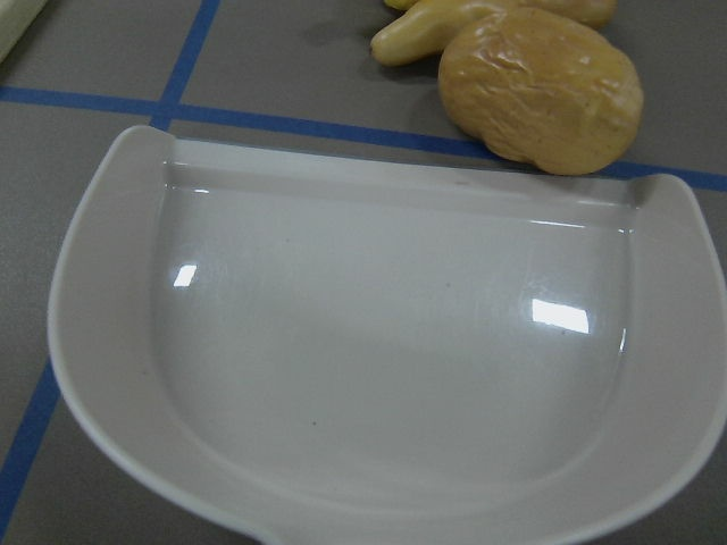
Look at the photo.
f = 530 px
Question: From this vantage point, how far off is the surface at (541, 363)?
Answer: Roughly 20.8 cm.

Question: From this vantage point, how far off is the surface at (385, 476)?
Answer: Roughly 18.8 cm.

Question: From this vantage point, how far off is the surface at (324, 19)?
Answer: Roughly 29.9 cm.

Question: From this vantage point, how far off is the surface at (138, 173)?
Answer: Roughly 23.3 cm.

